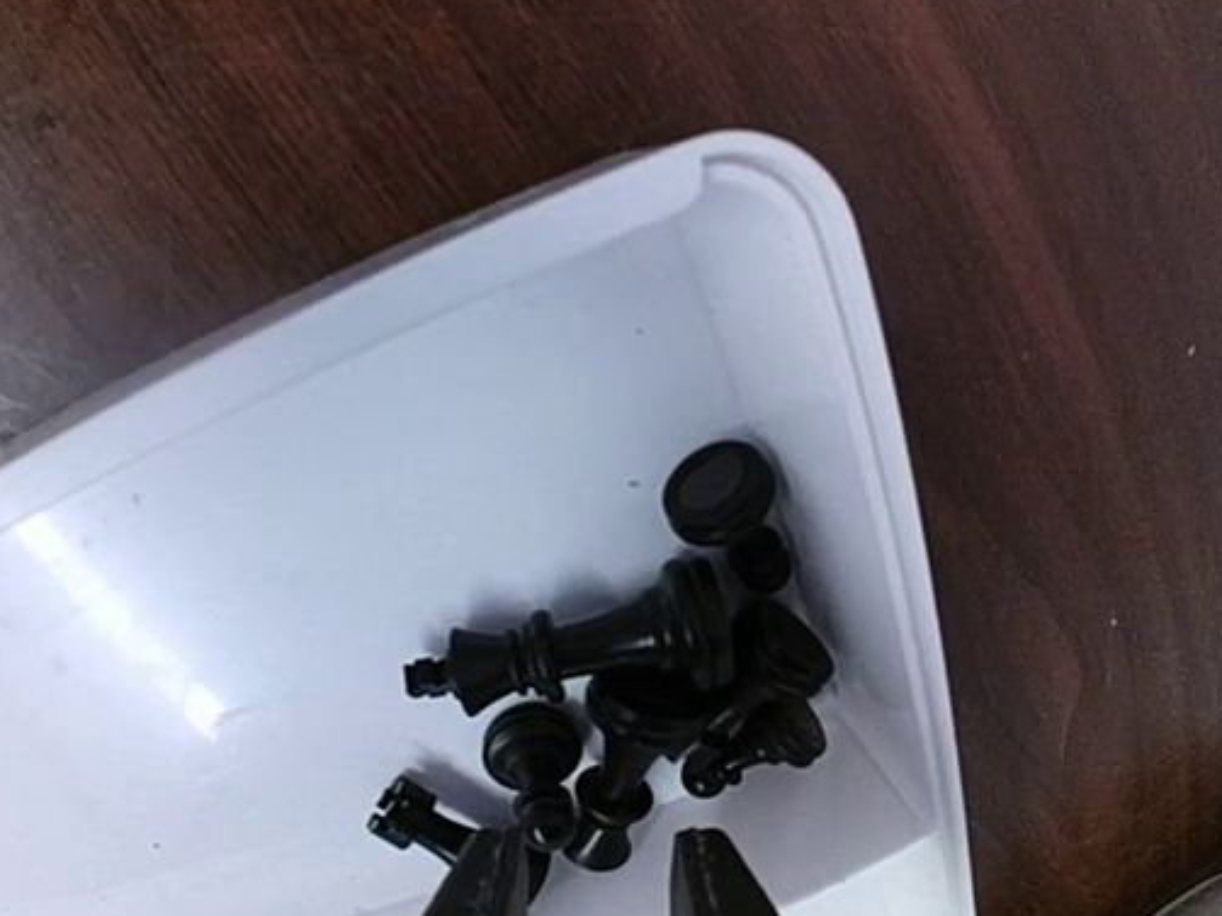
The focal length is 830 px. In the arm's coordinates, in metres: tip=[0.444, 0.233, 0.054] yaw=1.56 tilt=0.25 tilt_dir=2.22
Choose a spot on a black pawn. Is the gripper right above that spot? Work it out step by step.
Black pawn: pixel (533, 749)
Spot straight below the gripper: (560, 740)
Error right in the image ≈ -0.004 m
Error up in the image ≈ -0.001 m
Image right, in the arm's axes = (cos(yaw), sin(yaw)) = (cos(1.56), sin(1.56)) = (0.011, 1.000)
Image up, in the arm's axes = (-sin(yaw), cos(yaw)) = (-1.000, 0.011)
Move = error right × image right + error up × image up = -0.004 × (0.011, 1.000) + (-0.001) × (-1.000, 0.011) = (0.001, -0.004) m
Target = tip + move = (0.444, 0.233) + (0.001, -0.004) = (0.445, 0.229) m
Distance to move = √(0.001² + (-0.004)²) = 0.004 m
Lined up (within 0.02 m)? 0.004 < 0.02, so yes
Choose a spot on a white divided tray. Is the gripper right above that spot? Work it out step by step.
White divided tray: pixel (105, 720)
Spot straight below the gripper: (560, 740)
Error right in the image ≈ -0.074 m
Error up in the image ≈ 0.003 m
Image right, in the arm's axes = (cos(yaw), sin(yaw)) = (cos(1.56), sin(1.56)) = (0.011, 1.000)
Image up, in the arm's axes = (-sin(yaw), cos(yaw)) = (-1.000, 0.011)
Move = error right × image right + error up × image up = -0.074 × (0.011, 1.000) + 0.003 × (-1.000, 0.011) = (-0.004, -0.074) m
Target = tip + move = (0.444, 0.233) + (-0.004, -0.074) = (0.440, 0.159) m
Distance to move = √((-0.004)² + (-0.074)²) = 0.074 m
Lined up (within 0.02 m)? 0.074 ≥ 0.02, so no
